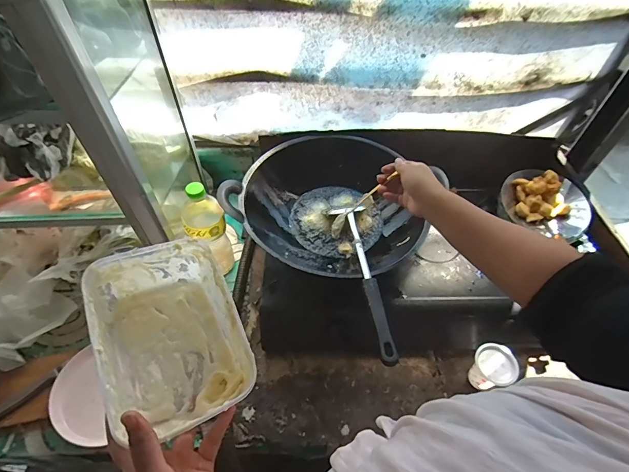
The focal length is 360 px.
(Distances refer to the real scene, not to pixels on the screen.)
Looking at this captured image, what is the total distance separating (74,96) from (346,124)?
0.539 meters

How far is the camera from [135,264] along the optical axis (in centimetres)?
42.9

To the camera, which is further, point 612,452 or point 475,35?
point 475,35

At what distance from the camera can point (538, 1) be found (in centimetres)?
61.0

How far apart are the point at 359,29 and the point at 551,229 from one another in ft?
1.732

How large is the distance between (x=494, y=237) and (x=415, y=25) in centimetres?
41.5

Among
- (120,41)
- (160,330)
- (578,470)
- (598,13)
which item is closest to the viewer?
(578,470)

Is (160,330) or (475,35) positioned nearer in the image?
(160,330)

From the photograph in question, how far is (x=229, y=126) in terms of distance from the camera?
825 millimetres

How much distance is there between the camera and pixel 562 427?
0.767 feet

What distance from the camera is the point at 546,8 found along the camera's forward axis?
2.019ft

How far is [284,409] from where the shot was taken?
2.118ft

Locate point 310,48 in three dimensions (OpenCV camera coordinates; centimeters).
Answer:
(-0.6, -35.1, 68.1)

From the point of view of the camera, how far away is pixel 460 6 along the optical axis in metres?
0.610

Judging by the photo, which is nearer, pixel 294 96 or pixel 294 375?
pixel 294 375

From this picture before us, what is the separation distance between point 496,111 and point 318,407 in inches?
28.55

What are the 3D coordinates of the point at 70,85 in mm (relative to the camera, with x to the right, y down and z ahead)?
(-265, -164, 408)

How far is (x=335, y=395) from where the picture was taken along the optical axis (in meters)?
0.662

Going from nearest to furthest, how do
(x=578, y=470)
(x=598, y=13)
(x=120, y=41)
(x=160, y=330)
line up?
(x=578, y=470)
(x=160, y=330)
(x=120, y=41)
(x=598, y=13)

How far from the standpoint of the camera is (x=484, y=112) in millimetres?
792

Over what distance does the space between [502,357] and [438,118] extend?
50.8 centimetres

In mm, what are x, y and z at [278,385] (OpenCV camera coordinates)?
(-65, 276, 672)

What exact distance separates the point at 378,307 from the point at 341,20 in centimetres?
49.9
